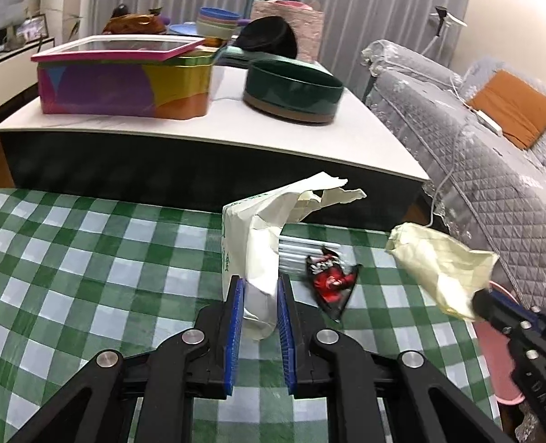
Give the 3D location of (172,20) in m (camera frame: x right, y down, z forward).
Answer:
(-0.699, -1.432, 1.521)

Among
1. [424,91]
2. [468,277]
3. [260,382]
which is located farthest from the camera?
[424,91]

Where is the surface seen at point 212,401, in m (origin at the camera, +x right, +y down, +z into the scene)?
(-0.045, 0.142, 0.183)

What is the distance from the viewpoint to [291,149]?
0.962 feet

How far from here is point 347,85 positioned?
198.6 cm

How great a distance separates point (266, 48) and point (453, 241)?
604 mm

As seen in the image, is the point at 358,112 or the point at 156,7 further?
the point at 156,7

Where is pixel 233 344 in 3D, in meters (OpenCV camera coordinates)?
(-0.011, 0.036, 0.076)

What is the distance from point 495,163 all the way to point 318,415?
2.842 ft

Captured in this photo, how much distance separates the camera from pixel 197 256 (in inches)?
11.22

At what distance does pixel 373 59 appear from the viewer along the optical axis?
141.4 centimetres

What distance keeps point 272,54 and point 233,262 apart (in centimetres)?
64.5

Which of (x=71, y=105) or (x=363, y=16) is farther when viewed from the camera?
(x=363, y=16)

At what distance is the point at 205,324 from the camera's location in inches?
3.33

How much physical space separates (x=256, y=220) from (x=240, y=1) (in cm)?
205.7

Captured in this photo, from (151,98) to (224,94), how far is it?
0.145 metres

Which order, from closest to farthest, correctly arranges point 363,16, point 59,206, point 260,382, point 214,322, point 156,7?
point 214,322 < point 260,382 < point 59,206 < point 156,7 < point 363,16

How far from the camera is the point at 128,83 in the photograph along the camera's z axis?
25.2 cm

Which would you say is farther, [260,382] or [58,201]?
[58,201]

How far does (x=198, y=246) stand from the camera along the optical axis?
294 millimetres

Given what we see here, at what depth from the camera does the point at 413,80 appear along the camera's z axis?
1276 millimetres

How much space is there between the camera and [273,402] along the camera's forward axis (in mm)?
192

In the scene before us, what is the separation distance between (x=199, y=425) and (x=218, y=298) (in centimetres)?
12.3
